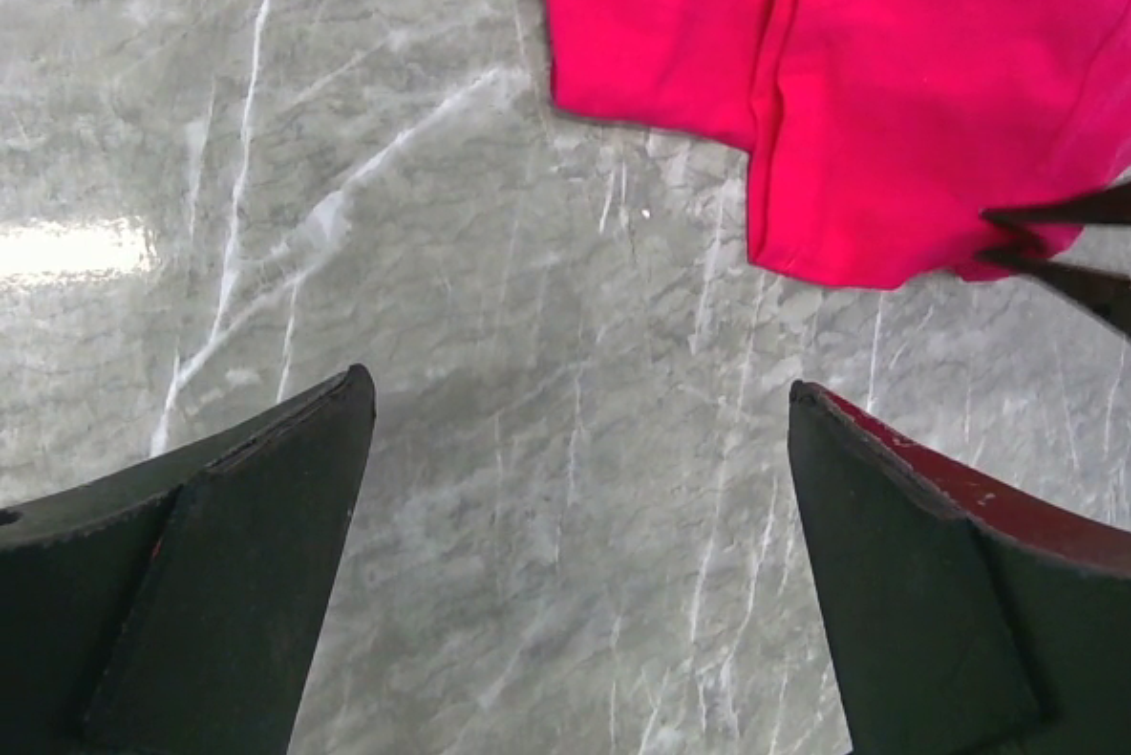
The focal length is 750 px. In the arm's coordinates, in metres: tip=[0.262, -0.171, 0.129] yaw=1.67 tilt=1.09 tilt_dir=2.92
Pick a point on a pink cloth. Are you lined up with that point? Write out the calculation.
Pink cloth: pixel (931, 41)
Where the gripper would land if lowered vertically: (411, 391)
Error right in the image ≈ 0.202 m
Error up in the image ≈ 0.154 m
Image right, in the arm's axes = (cos(yaw), sin(yaw)) = (cos(1.67), sin(1.67)) = (-0.099, 0.995)
Image up, in the arm's axes = (-sin(yaw), cos(yaw)) = (-0.995, -0.099)
Move = error right * image right + error up * image up = 0.202 * (-0.099, 0.995) + 0.154 * (-0.995, -0.099) = (-0.173, 0.186) m
Goal = tip + move = (0.262, -0.171) + (-0.173, 0.186) = (0.089, 0.015) m
Length of the move = sqrt((-0.173)^2 + 0.186^2) = 0.254 m
Lined up (within 0.02 m)? 0.254 >= 0.02, so no
